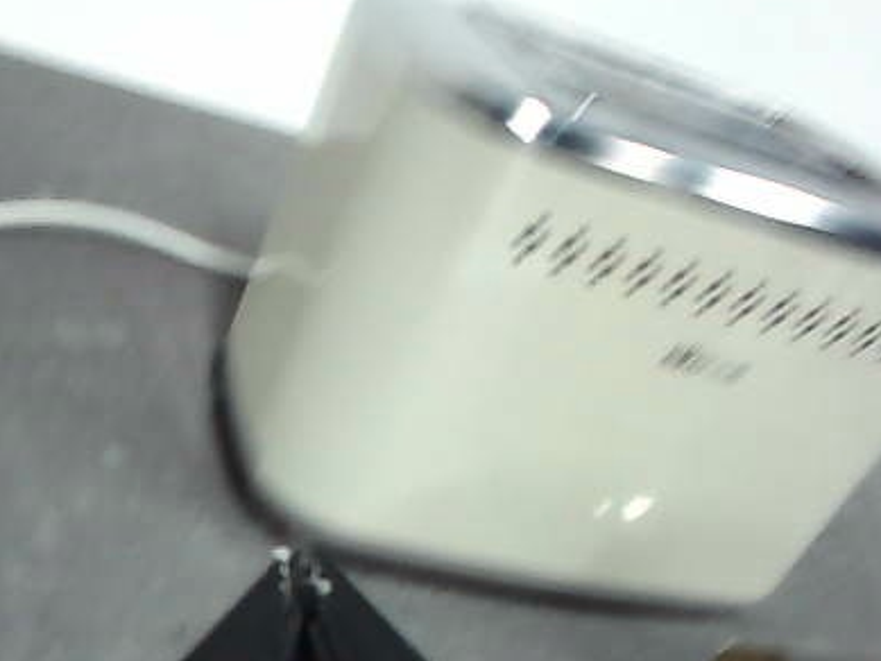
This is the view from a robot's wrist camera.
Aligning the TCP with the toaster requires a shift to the right.
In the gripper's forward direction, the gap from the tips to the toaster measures 19.7 centimetres.
